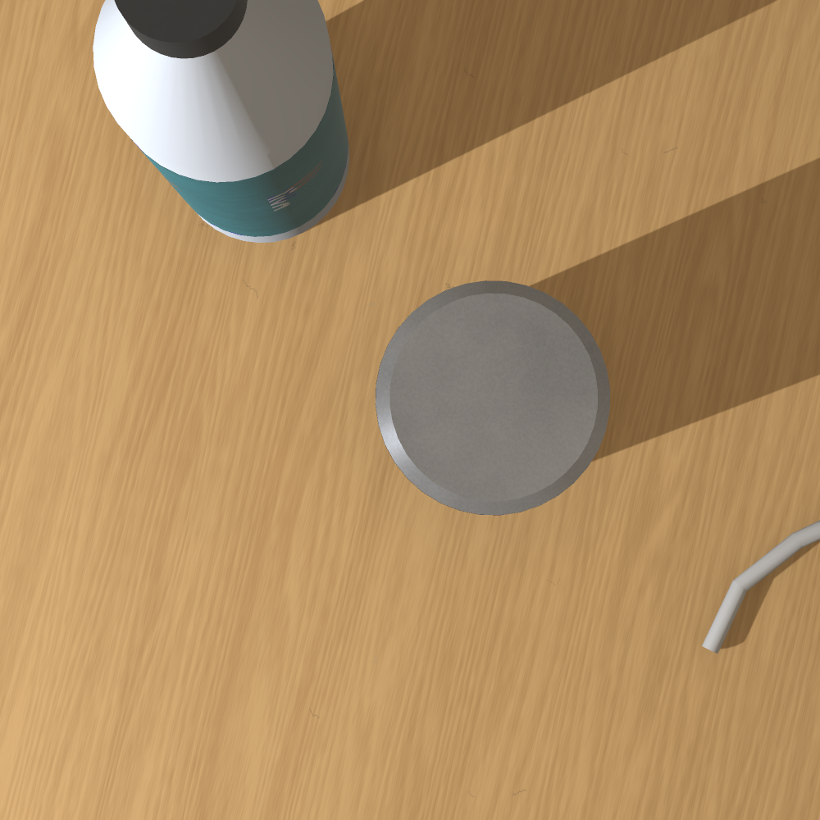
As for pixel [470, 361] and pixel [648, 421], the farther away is pixel [648, 421].
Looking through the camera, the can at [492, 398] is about 39.1 cm away.
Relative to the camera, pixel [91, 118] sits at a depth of 51.6 cm.
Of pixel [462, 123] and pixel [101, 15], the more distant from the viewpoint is pixel [462, 123].
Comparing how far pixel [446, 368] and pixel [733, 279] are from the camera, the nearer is pixel [446, 368].
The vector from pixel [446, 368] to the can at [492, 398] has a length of 1.5 cm.
